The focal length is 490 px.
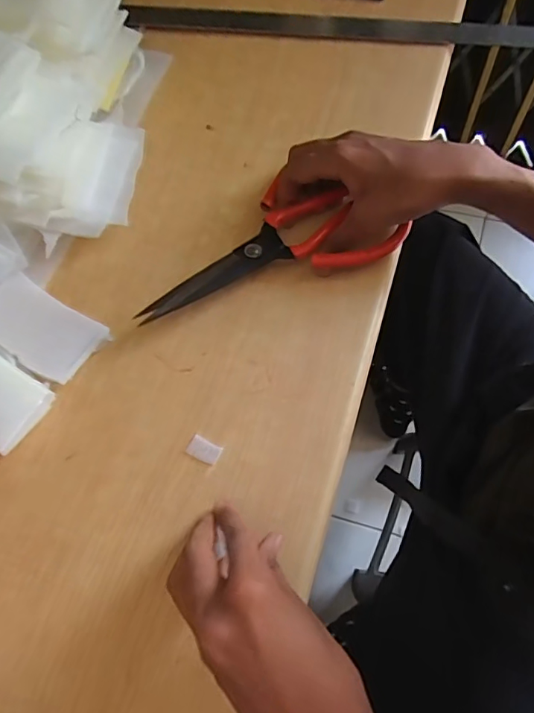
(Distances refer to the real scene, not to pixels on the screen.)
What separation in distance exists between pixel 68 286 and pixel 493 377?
0.423 meters

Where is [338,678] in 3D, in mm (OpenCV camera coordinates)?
(35, 157, 241)

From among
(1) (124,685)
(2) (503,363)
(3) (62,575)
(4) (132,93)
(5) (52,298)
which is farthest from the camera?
(2) (503,363)

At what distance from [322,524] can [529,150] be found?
1316 mm

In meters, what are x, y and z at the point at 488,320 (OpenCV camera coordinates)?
(0.275, -0.044, 0.597)

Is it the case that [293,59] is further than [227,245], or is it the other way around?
[293,59]

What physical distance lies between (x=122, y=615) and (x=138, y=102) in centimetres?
41.7

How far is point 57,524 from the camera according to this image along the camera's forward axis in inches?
13.96

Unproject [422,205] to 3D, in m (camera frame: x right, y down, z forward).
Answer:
(0.110, -0.107, 0.341)

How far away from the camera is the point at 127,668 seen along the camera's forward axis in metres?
0.316

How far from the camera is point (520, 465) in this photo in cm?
42.4

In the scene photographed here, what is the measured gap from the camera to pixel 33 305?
40.2 cm

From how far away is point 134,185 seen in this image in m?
0.419

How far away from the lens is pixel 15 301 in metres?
0.401

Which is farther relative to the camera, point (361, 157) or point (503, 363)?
point (503, 363)

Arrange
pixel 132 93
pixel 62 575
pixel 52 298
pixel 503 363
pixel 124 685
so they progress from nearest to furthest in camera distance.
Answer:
pixel 124 685
pixel 62 575
pixel 52 298
pixel 132 93
pixel 503 363

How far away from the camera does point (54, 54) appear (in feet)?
1.266

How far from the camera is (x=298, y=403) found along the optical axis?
36.5 cm

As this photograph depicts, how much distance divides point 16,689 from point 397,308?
54.0 centimetres

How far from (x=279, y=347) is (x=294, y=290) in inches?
1.85

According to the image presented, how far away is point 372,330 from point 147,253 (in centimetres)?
19.6

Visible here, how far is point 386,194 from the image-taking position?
34.2 centimetres
